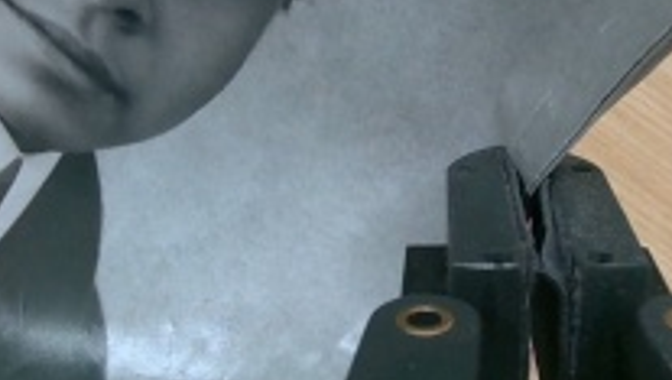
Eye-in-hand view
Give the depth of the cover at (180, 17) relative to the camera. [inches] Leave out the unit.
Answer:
6.0
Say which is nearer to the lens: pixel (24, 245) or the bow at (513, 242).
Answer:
Bow not visible.
